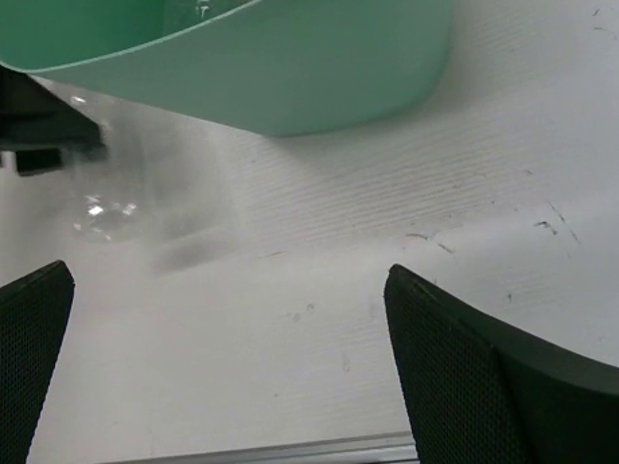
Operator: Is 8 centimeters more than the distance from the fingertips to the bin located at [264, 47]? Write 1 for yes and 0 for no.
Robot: 0
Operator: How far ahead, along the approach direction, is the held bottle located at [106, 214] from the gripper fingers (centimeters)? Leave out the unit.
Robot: 24.3
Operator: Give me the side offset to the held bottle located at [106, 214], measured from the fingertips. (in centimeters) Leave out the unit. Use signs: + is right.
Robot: -13.4
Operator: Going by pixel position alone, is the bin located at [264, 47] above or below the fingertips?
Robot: above
